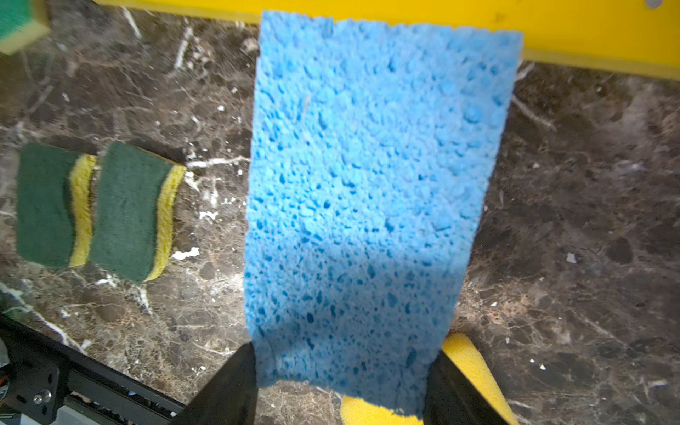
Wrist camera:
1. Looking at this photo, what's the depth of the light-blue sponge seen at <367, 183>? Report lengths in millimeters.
75 millimeters
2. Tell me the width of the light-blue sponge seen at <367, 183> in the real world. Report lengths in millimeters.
74 millimeters
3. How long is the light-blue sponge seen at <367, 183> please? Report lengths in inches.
4.5 inches
